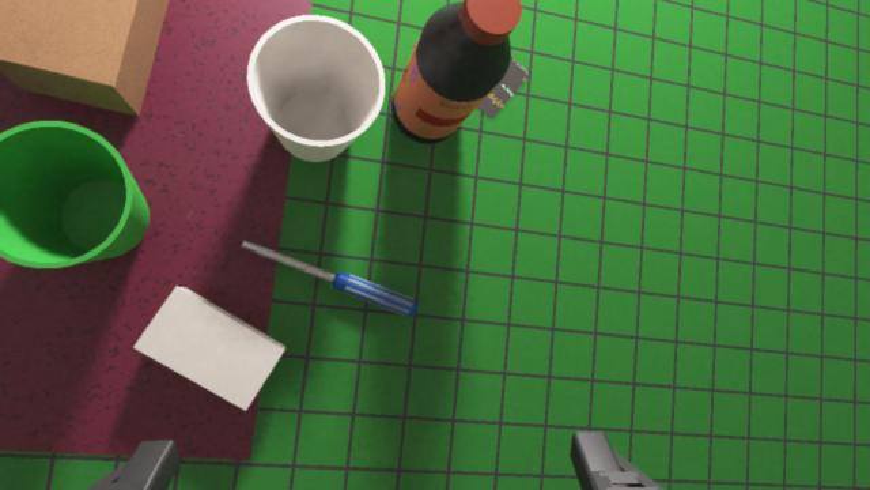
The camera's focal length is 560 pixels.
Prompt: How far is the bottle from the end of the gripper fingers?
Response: 24.2 cm

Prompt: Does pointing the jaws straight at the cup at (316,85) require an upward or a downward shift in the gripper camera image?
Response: up

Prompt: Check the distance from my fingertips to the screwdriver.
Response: 27.8 cm

